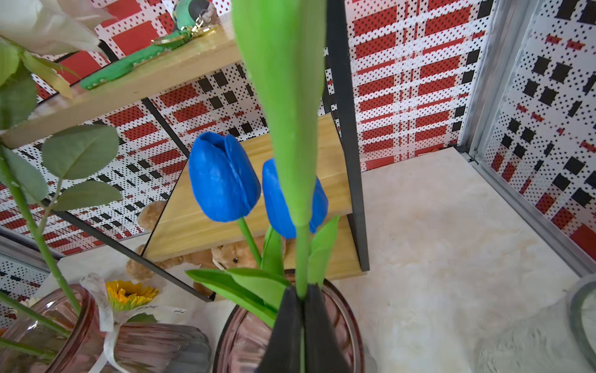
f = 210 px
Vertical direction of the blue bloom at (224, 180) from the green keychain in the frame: down
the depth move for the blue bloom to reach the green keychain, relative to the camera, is farther
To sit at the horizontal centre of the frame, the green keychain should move right.
